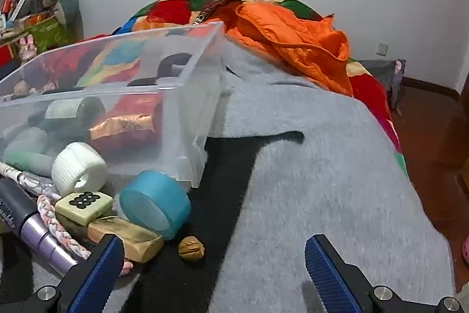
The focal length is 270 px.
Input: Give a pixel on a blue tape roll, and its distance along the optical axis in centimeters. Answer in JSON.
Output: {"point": [155, 204], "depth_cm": 13.7}
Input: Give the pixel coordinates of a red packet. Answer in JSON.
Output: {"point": [127, 124]}
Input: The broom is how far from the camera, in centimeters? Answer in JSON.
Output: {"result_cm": null}
